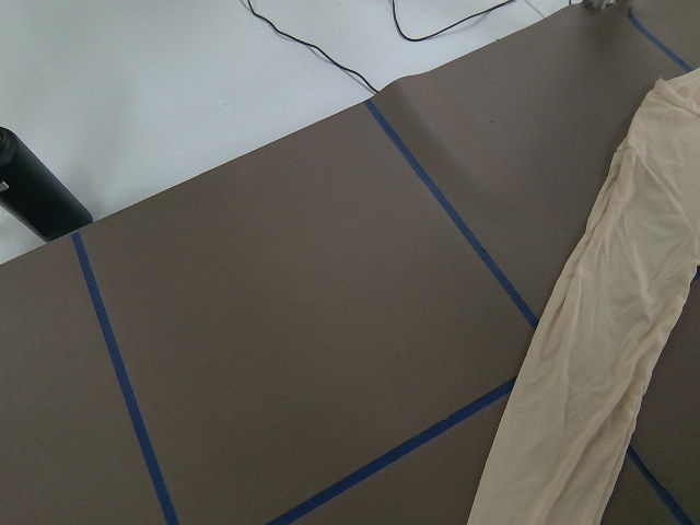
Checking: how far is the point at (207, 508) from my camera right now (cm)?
46.7
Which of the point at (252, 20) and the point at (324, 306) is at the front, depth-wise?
point at (324, 306)
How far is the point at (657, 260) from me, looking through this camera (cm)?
55.1
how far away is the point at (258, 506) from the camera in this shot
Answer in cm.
46.5
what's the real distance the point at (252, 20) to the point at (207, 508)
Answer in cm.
79.3
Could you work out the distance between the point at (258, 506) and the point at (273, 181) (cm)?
36.1
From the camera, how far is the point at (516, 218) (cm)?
58.4
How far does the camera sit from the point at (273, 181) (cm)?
62.4
